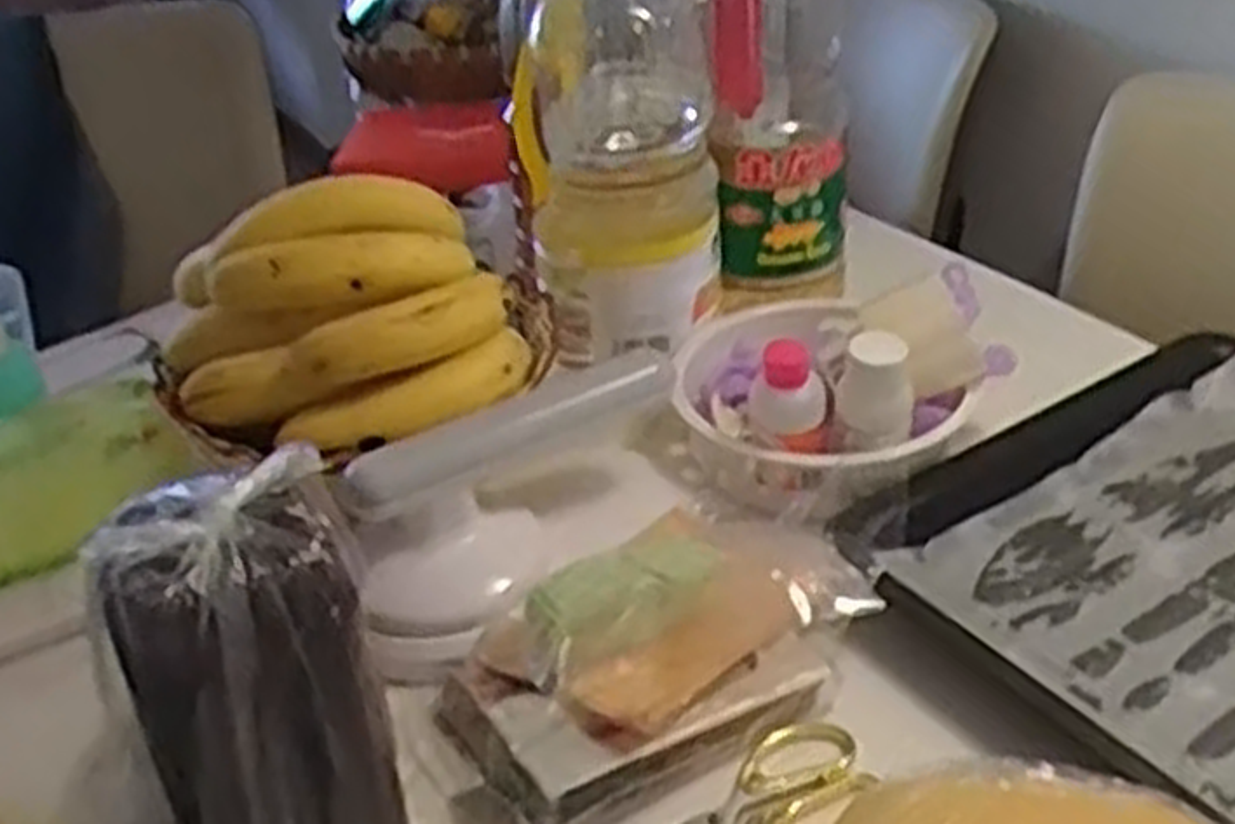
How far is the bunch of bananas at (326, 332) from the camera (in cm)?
69.3
